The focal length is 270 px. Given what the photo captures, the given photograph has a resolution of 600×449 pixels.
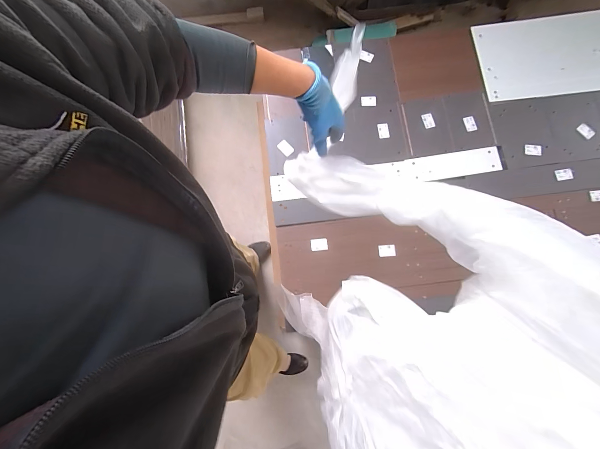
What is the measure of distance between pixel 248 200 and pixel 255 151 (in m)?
0.289

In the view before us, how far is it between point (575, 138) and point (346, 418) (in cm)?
141.6

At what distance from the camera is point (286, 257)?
1.048 m

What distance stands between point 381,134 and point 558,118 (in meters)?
0.756

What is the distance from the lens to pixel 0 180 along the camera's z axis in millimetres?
133

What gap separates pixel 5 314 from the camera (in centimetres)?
13.5

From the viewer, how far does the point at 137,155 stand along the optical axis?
0.691 feet

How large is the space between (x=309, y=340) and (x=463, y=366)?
106.4 cm

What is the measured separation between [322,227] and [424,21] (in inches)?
58.02

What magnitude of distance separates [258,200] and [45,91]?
1278 millimetres

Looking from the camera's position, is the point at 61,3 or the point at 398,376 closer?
the point at 61,3

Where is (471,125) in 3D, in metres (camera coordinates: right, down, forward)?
(0.701, -0.406, 1.101)

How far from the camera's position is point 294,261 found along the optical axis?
1.044 m

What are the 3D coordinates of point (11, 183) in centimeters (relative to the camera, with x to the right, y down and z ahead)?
(-14.5, -2.0, 13.6)

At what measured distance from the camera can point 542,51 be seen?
3.884ft

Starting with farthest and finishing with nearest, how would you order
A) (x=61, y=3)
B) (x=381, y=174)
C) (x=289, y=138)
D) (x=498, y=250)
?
1. (x=289, y=138)
2. (x=381, y=174)
3. (x=498, y=250)
4. (x=61, y=3)

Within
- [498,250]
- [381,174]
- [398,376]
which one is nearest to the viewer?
[498,250]

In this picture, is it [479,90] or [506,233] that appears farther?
[479,90]

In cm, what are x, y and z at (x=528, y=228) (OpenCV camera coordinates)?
(24.6, 0.5, 29.1)

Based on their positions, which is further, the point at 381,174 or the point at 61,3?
the point at 381,174

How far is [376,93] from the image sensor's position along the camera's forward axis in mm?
1137

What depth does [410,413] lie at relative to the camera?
1.216 ft

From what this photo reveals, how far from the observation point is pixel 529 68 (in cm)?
116.9
